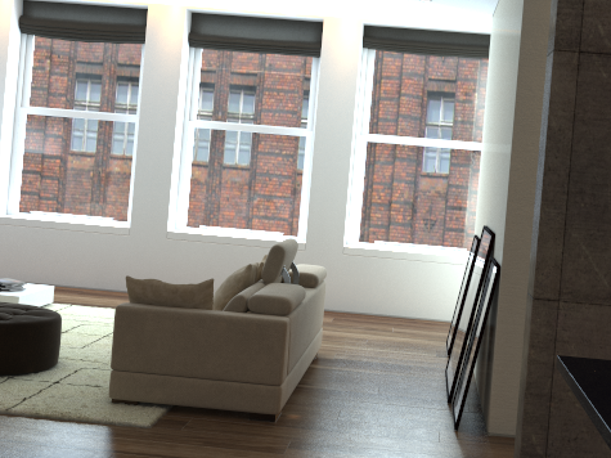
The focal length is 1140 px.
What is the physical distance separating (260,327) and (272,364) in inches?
8.8

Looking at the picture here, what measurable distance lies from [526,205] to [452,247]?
5.38 metres

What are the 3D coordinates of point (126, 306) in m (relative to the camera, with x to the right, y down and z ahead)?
(-1.03, 0.45, 6.66)

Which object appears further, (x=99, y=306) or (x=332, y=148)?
(x=332, y=148)

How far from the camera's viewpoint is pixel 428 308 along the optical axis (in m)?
11.7

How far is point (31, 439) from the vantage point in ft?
19.2

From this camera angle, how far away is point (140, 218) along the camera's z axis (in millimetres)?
11964

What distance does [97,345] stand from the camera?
859 cm

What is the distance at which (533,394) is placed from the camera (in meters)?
4.61

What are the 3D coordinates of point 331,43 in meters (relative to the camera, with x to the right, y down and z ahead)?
(0.27, -1.91, 11.66)

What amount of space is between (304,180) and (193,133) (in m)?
1.29

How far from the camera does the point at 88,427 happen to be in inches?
243

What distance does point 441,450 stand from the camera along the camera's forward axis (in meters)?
6.23

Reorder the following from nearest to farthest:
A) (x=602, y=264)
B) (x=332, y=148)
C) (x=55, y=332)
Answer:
(x=602, y=264) < (x=55, y=332) < (x=332, y=148)

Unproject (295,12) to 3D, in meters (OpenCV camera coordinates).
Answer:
(-0.10, -2.17, 11.35)

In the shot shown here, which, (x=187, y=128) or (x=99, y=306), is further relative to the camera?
(x=187, y=128)

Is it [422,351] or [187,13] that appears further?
[187,13]

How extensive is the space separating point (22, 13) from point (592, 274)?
914 cm

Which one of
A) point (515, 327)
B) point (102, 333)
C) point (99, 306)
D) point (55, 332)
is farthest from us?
point (99, 306)

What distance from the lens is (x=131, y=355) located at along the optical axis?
6.66 metres

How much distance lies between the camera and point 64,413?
6341 mm

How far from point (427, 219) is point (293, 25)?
98.0 inches

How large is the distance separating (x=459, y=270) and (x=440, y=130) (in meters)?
1.51
